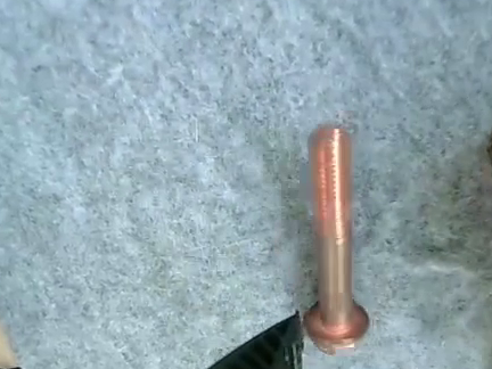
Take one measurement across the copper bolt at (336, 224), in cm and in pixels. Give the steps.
Real size ≈ 6.5 cm
Endpoints: (336, 128), (336, 349)
Apparent size = 349 - 128 = 221 px
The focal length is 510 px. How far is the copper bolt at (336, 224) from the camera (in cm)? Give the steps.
Distance = focal length * real size / apparent size = 510 * 6.5 / 221 = 15.0 cm
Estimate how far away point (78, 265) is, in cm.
17.8
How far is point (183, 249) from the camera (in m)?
0.168
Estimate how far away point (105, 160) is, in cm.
15.7
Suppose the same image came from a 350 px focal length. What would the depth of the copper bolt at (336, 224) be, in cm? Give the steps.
Distance = focal length * real size / apparent size = 350 * 6.5 / 221 = 10.3 cm
